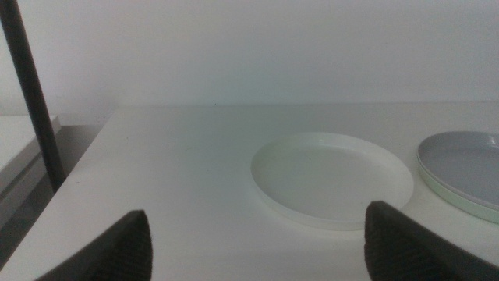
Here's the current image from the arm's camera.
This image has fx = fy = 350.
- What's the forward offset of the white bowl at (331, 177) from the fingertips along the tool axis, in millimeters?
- 275 millimeters more.
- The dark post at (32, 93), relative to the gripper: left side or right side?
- Hmm, left.
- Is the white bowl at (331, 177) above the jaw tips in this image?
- Yes.
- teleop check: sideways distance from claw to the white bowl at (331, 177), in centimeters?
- Roughly 9.4 centimeters right for the white bowl at (331, 177).
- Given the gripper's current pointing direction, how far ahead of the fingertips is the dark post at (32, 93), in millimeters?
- Approximately 288 millimeters.
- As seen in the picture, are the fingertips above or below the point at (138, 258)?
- In the picture, the fingertips are above the point at (138, 258).
